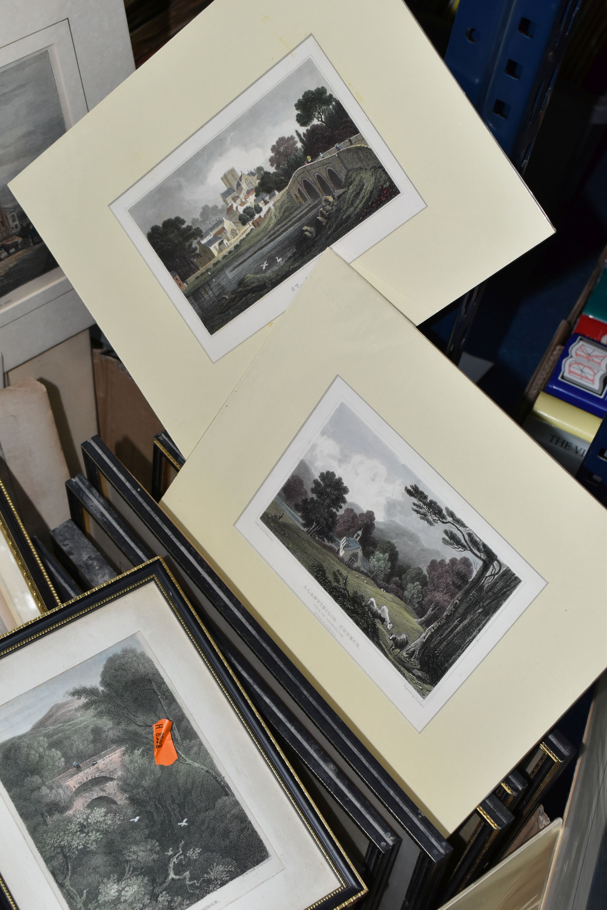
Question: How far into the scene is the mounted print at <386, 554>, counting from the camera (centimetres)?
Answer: About 62 cm.

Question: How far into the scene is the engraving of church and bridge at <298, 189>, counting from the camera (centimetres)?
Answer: About 64 cm.

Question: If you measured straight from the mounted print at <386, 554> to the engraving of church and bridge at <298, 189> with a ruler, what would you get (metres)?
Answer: About 0.23 m.

